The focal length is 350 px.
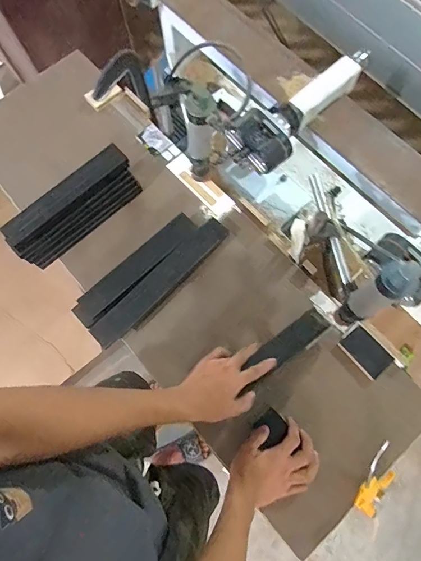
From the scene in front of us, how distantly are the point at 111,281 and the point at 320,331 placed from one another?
1.417 feet

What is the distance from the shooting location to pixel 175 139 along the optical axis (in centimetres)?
89.3

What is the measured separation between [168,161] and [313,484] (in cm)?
75.0

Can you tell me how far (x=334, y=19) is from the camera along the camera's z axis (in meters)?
1.359

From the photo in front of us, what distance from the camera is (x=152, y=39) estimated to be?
1491mm

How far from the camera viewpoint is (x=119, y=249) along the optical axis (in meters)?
0.809

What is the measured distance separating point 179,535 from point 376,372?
45.6 centimetres

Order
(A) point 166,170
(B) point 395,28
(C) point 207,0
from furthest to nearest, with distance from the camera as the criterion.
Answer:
(B) point 395,28 > (C) point 207,0 > (A) point 166,170

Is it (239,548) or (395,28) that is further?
(395,28)

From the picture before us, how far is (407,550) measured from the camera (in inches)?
52.58

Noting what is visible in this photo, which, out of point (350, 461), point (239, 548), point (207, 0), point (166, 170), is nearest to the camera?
point (239, 548)

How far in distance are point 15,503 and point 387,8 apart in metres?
1.730

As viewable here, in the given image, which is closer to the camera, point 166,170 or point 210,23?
point 166,170

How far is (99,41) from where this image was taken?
1.689m

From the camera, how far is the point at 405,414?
0.659 m

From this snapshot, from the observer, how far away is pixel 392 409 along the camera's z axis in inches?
26.29

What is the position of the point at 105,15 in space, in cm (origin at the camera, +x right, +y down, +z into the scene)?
(-47.6, -120.0, 159.6)

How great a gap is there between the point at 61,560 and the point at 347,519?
1405 millimetres

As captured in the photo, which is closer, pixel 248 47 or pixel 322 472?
pixel 322 472

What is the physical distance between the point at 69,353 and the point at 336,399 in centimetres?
116.1

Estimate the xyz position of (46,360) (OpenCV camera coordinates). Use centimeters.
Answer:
(-69.6, 33.9, 149.5)

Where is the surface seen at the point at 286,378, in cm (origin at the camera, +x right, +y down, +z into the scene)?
(15.3, 19.9, 71.1)

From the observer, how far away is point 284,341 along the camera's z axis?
27.50 inches
